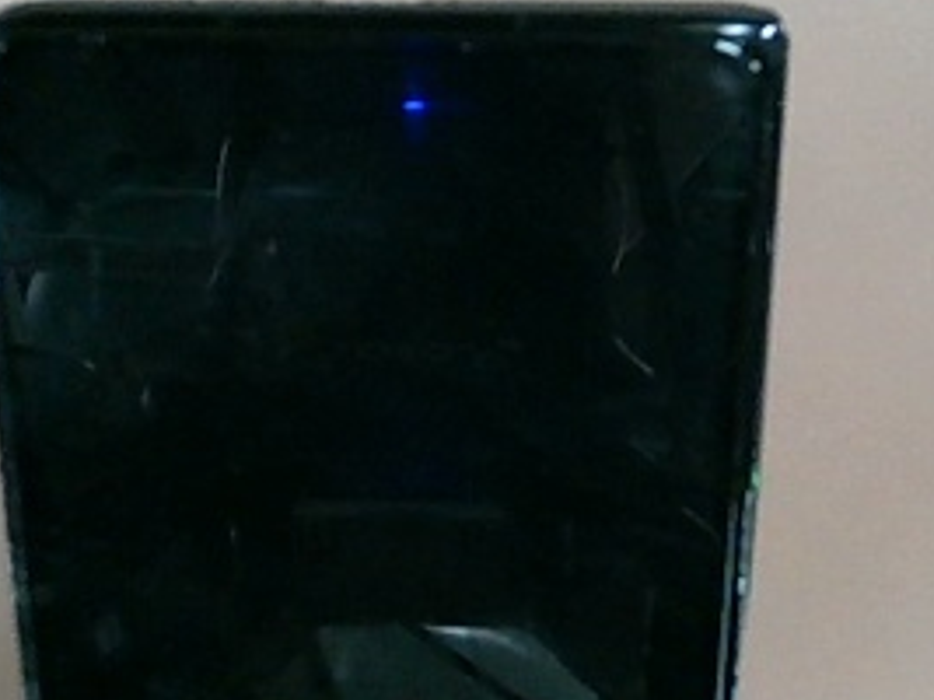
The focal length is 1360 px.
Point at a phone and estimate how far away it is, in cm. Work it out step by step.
Location: (376, 299)
Endpoints: (15, 563), (746, 563)
Span in pixels = 746 - 15 = 731 px
Physical span ~ 6.8 cm
Depth = focal length * physical span / span in pixels = 1360 * 6.8 / 731 = 12.7 cm
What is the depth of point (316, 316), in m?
0.119
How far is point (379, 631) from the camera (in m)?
0.127
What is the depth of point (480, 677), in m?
0.128
